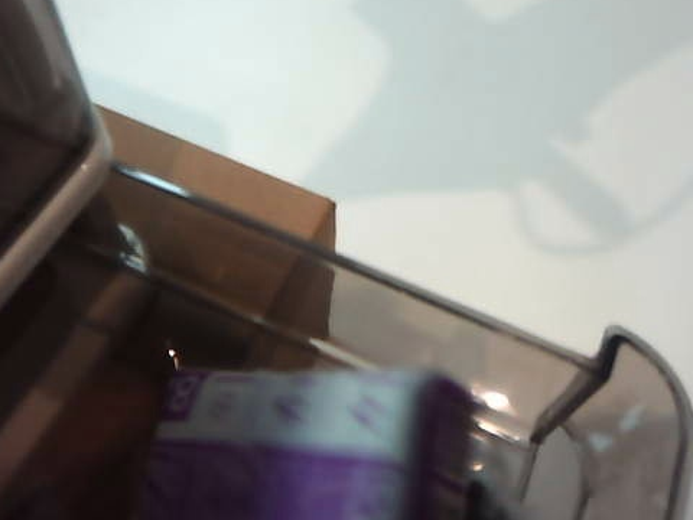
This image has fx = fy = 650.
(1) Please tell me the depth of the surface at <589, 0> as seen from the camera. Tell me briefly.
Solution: The surface at <589, 0> has a depth from the camera of 376mm.
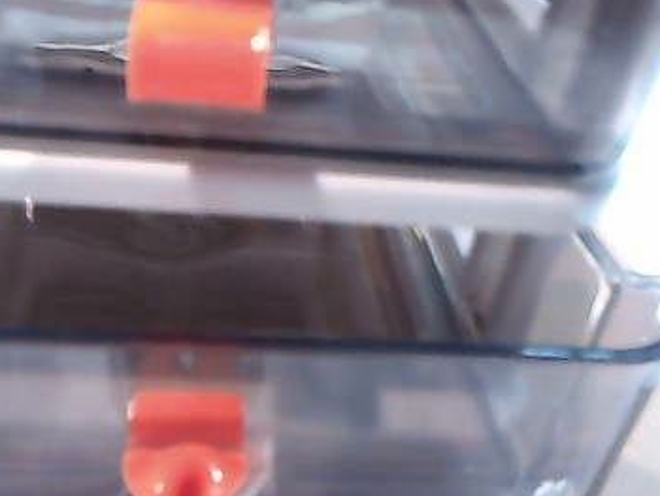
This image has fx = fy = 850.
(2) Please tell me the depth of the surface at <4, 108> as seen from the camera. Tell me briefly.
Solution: The surface at <4, 108> has a depth from the camera of 99mm.
